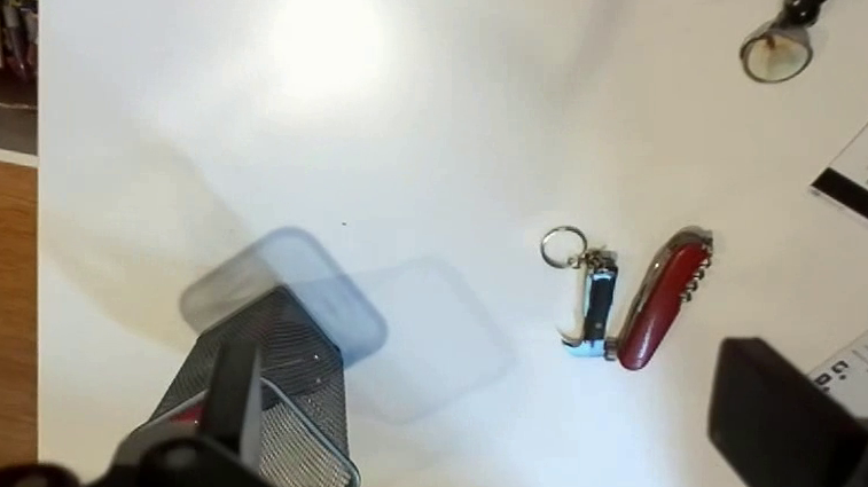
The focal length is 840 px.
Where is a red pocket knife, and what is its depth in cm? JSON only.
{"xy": [682, 259], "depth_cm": 46.5}
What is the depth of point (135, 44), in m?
0.443
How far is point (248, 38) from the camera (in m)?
0.436
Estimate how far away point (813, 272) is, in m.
0.476
